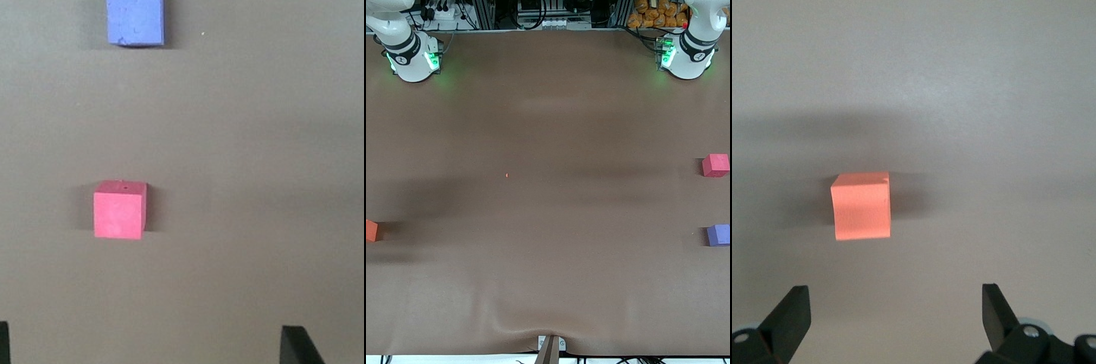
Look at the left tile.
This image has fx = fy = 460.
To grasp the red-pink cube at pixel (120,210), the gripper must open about 6.7 cm.
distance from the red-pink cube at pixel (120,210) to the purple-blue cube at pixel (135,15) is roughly 23.1 cm
